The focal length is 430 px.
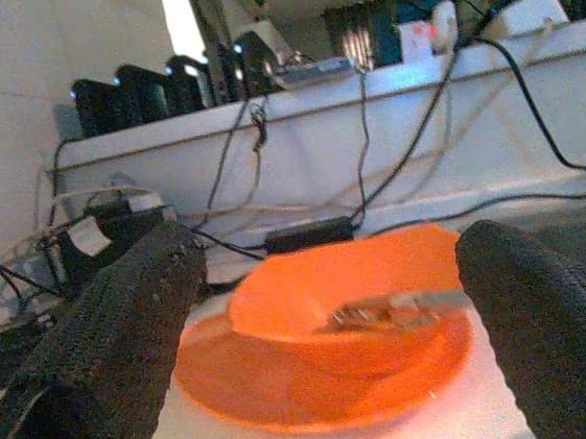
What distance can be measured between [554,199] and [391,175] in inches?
9.17

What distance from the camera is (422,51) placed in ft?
2.062

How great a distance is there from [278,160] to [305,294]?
0.345 meters

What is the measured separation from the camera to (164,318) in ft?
0.261

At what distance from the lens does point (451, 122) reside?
1.957ft

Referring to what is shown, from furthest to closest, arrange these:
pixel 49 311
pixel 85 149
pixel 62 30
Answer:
pixel 62 30 → pixel 85 149 → pixel 49 311

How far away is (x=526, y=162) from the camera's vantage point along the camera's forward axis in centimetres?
60.1

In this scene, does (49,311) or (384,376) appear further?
(49,311)

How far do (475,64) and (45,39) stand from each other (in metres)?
0.745

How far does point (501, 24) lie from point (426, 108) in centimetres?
14.1

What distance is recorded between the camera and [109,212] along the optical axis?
2.047 feet

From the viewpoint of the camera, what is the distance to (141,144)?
2.243ft

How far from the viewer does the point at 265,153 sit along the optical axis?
66.4 cm

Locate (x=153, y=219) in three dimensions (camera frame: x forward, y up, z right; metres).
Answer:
(0.618, 0.000, -0.204)

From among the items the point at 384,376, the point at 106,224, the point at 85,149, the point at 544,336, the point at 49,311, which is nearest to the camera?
the point at 544,336

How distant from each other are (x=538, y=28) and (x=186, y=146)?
52.7cm

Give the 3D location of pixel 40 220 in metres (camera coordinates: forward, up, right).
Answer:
(0.682, -0.002, -0.408)

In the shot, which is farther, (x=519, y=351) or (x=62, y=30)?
(x=62, y=30)

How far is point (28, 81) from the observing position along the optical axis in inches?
28.21

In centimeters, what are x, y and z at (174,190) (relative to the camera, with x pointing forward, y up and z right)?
(70.5, 4.8, -19.6)

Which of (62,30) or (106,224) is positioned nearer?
(106,224)

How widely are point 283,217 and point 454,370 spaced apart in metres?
0.451

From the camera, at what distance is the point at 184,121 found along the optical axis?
66.1cm
